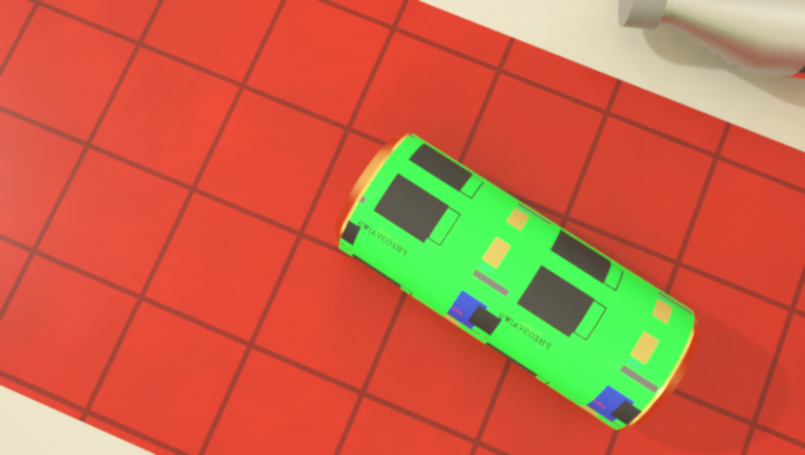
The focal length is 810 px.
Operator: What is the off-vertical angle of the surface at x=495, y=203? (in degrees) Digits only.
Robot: 51
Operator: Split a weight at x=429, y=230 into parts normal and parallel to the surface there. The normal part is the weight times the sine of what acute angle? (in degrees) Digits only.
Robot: 78
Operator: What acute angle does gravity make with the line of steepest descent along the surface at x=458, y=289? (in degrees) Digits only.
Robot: 49
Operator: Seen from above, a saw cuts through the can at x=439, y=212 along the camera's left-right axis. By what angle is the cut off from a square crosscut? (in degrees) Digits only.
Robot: 56
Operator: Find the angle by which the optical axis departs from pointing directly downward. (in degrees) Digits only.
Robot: 10
